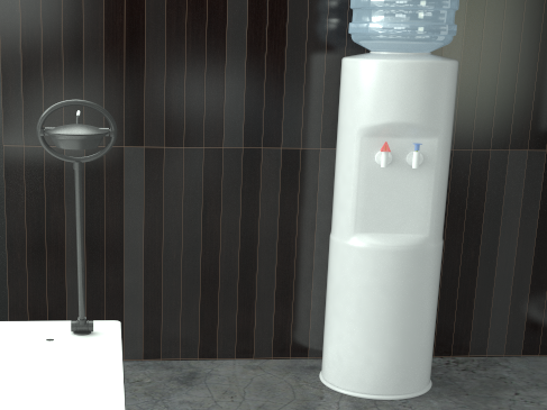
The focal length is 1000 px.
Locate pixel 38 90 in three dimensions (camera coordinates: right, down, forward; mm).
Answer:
(-888, -434, 3745)

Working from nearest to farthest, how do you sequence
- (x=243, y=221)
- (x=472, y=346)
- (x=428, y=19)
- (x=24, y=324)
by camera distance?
(x=24, y=324)
(x=428, y=19)
(x=243, y=221)
(x=472, y=346)

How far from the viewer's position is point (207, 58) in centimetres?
383

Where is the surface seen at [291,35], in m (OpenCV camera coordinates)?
(0.07, -0.65, 3.87)

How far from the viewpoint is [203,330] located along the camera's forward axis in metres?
4.05

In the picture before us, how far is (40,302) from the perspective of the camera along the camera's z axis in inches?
154

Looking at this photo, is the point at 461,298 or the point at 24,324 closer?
the point at 24,324

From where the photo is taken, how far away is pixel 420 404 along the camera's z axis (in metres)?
3.69

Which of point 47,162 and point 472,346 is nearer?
point 47,162

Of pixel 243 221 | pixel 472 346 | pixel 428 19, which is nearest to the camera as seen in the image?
pixel 428 19

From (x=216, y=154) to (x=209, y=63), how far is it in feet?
1.15

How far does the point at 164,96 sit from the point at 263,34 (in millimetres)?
443

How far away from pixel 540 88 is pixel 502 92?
0.16m

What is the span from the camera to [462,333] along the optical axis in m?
4.24

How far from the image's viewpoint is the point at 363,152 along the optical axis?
11.7ft

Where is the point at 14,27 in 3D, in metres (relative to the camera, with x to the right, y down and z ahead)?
(-0.97, -0.66, 3.69)

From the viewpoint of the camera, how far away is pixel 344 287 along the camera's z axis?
3.69m

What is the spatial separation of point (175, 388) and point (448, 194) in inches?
53.0

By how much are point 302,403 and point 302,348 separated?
1.69 feet

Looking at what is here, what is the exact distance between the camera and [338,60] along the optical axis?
154 inches

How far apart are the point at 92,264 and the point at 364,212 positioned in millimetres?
1103

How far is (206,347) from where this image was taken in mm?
4069
